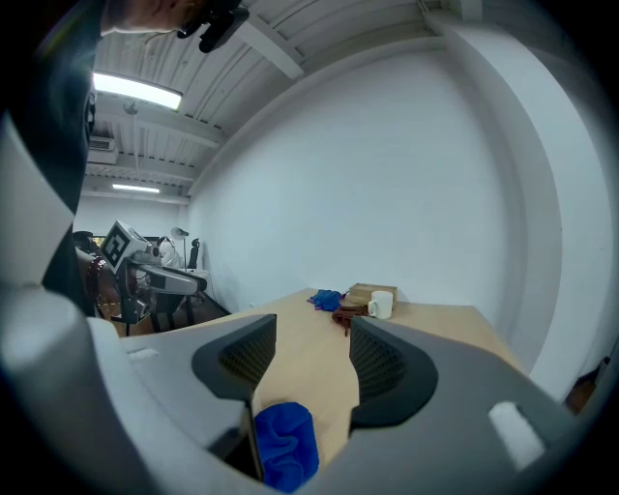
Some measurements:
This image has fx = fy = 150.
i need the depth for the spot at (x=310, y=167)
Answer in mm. Approximately 1025 millimetres.
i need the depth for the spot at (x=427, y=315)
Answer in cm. Approximately 47.3 centimetres.
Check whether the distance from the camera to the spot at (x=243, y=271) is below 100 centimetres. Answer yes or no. No
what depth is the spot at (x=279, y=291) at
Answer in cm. The depth is 130.0 centimetres.
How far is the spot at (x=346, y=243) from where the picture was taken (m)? 0.868 metres, roughly.
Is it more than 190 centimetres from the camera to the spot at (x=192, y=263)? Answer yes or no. Yes
